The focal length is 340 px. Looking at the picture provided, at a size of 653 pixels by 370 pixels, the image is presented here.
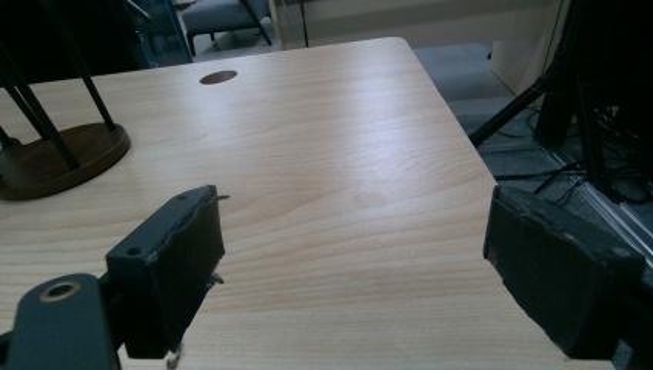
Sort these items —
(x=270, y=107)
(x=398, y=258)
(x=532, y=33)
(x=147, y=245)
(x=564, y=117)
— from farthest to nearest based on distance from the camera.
1. (x=532, y=33)
2. (x=564, y=117)
3. (x=270, y=107)
4. (x=398, y=258)
5. (x=147, y=245)

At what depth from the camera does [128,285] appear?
0.064m

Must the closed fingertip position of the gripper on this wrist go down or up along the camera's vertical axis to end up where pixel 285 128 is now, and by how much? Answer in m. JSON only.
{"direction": "up", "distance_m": 0.055}

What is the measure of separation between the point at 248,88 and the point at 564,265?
372 mm

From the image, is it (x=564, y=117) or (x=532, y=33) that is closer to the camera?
(x=564, y=117)

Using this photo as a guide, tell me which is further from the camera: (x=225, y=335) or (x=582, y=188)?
(x=582, y=188)

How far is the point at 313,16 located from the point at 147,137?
1326mm

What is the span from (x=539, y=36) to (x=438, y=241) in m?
1.760

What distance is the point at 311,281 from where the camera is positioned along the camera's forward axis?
6.32 inches

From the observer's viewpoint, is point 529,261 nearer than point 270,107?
Yes

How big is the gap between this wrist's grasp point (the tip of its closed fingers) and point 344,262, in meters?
0.064

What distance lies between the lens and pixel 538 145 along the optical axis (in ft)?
4.382

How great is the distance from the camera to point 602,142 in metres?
1.184

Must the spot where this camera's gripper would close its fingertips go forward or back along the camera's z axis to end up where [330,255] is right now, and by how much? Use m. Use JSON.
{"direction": "forward", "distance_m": 0.060}

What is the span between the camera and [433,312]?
140mm

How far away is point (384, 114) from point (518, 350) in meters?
0.209

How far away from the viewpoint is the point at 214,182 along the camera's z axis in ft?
0.786

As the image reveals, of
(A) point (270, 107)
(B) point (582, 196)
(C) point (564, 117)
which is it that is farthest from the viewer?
(C) point (564, 117)

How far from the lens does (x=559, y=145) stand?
131.2 centimetres

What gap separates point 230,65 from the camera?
1.557ft

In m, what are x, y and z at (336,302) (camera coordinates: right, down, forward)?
(0.005, 0.053, 0.149)

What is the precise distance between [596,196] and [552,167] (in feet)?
0.595

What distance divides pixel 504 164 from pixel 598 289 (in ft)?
4.498

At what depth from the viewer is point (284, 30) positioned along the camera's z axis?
148.0cm

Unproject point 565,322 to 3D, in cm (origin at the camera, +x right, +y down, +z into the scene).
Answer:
(4.8, 2.8, 6.6)

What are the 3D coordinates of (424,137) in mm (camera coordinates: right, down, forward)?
(74, -35, 252)

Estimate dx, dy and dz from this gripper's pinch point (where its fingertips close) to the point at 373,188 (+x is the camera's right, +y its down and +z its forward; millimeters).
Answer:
(21, -4, 99)
